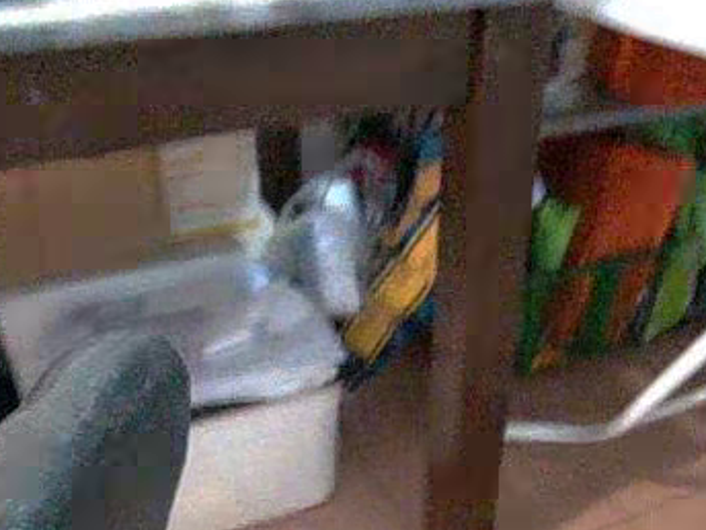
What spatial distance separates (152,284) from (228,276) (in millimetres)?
98

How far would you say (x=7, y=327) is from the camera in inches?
42.29

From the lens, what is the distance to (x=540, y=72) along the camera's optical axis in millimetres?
671

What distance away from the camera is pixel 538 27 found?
2.128 feet

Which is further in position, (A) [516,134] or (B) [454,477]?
(B) [454,477]

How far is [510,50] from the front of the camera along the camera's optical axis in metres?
0.65

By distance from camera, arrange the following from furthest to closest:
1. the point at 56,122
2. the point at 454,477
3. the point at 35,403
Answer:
1. the point at 454,477
2. the point at 56,122
3. the point at 35,403

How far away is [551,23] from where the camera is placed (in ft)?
2.13

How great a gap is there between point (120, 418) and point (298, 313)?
0.96 m

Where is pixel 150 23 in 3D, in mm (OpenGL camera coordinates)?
(-121, 145, -526)

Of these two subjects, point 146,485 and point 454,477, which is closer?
point 146,485

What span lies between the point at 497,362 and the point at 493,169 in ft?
0.71

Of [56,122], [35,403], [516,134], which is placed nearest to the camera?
[35,403]

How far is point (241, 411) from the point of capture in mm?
972

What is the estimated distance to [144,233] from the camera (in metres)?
1.12

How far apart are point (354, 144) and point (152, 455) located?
1120 millimetres

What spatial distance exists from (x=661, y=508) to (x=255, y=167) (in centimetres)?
72.5

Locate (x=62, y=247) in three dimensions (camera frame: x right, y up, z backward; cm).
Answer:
(-36.4, 2.0, -108.0)

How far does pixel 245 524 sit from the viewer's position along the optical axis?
3.580 ft

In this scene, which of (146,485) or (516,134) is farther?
(516,134)

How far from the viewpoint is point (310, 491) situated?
1103mm

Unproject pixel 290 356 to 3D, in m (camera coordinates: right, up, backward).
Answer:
(-0.072, -0.109, -0.992)

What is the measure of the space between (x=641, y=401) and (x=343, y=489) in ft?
1.39
